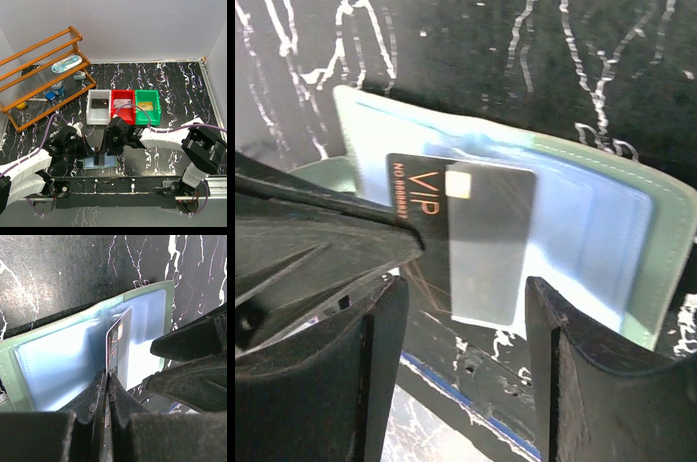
Only counting the approach direction, the dark credit card at <415, 197> is forward of the fingertip plane by 2.9 cm.
The gap from the gripper tips to the holder at <668, 241> is around 6.9 cm.
